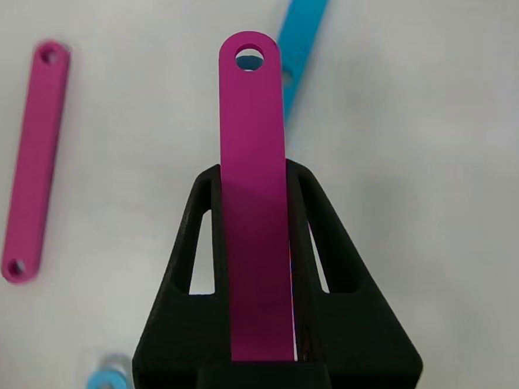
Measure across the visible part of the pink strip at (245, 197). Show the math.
Actual span ≈ 2.0 cm
Edge pixels: (221, 199), (287, 195)
Span in pixels = √((287 - 221)² + (199 - 195)²) = 66 px
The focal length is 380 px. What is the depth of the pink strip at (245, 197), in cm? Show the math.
Distance from the camera = focal length · actual span / span in pixels = 380 · 2.0 / 66 = 11.5 cm
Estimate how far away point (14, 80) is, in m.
0.211
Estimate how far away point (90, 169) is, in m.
0.202
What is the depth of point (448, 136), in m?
0.189
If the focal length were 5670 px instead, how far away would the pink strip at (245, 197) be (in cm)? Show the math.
Distance from the camera = focal length · actual span / span in pixels = 5670 · 2.0 / 66 = 171.8 cm
